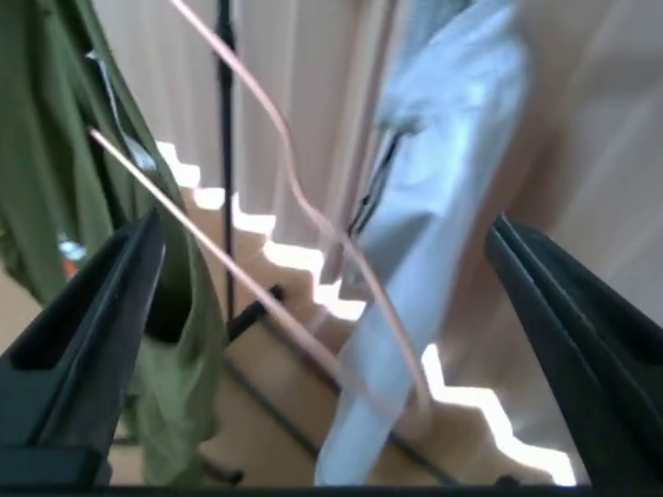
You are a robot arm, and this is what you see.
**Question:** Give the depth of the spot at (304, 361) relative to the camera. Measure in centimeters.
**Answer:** 110.8 cm, roughly.

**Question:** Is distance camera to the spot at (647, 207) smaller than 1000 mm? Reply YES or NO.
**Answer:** YES

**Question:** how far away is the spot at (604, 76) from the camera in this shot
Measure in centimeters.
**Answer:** About 51.7 cm from the camera.

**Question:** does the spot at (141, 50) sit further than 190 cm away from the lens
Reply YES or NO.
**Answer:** NO

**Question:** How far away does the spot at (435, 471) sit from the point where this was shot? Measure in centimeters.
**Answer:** Maybe 97.9 cm.

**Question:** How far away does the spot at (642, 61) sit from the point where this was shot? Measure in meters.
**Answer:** It's roughly 0.488 m from the lens.

